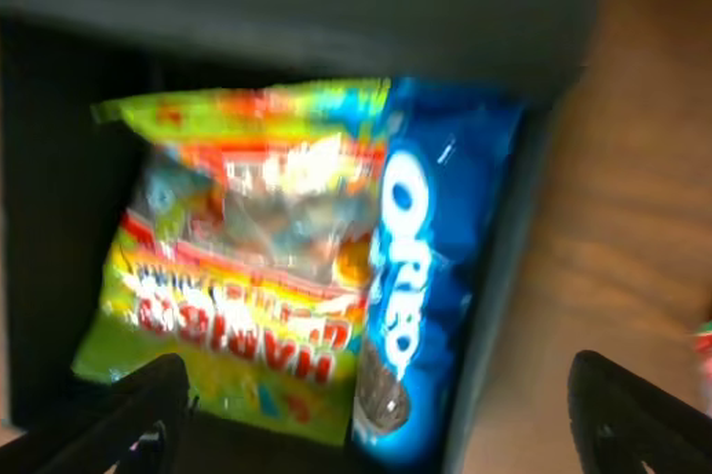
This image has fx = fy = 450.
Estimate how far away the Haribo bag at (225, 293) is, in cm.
22.1
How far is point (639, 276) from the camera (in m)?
0.202
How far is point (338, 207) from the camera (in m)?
0.201
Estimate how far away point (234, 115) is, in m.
0.199
